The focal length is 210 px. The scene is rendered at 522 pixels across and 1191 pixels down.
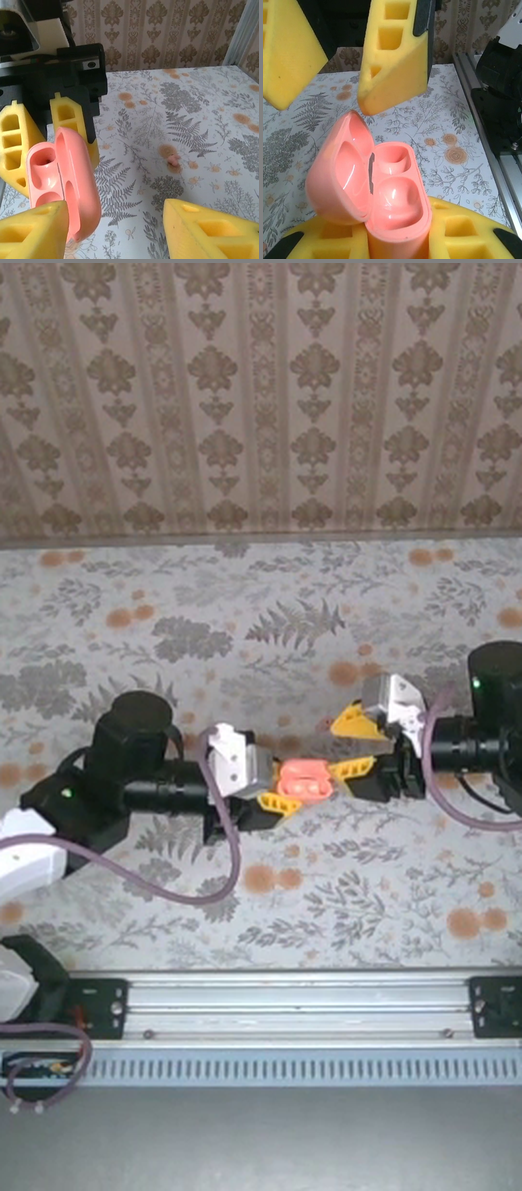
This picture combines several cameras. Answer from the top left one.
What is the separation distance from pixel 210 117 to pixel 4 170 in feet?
1.69

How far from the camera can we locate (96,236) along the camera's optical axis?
12.47 inches

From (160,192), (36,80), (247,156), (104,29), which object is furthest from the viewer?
(104,29)

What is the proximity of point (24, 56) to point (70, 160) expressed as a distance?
0.09 meters

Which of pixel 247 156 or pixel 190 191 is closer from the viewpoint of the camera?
pixel 190 191

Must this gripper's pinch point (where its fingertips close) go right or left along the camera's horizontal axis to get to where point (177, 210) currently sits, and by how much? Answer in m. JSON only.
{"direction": "right", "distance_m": 0.023}

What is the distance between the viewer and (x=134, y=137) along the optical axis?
477 millimetres

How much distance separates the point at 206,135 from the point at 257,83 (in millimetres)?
336

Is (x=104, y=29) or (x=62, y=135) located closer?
(x=62, y=135)

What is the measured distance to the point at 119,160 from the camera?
1.400 ft

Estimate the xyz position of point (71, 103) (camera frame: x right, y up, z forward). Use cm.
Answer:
(-3.8, 1.7, 13.6)

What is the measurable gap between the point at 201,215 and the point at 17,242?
65mm

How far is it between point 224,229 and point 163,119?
46.2 centimetres

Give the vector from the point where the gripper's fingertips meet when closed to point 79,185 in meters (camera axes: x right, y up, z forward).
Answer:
(-0.018, 0.009, 0.006)

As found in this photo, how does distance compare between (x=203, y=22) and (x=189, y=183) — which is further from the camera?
(x=203, y=22)

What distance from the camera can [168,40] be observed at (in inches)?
29.17

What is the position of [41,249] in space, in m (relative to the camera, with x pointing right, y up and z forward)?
(-0.026, -0.035, 0.060)

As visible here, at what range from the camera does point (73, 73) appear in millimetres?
143

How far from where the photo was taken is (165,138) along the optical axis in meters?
0.48

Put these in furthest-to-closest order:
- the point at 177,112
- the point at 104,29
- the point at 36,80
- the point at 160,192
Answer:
the point at 104,29
the point at 177,112
the point at 160,192
the point at 36,80

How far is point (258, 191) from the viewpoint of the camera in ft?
1.31

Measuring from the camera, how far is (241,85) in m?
0.68

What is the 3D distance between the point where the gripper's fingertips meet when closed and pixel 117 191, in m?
0.29

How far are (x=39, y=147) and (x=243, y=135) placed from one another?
498 millimetres

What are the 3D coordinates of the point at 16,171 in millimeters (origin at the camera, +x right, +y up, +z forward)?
(-69, -26, 123)

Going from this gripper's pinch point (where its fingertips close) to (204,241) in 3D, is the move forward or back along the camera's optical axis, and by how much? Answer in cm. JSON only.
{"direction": "back", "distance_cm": 3.3}

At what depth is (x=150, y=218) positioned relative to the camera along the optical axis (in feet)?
1.13
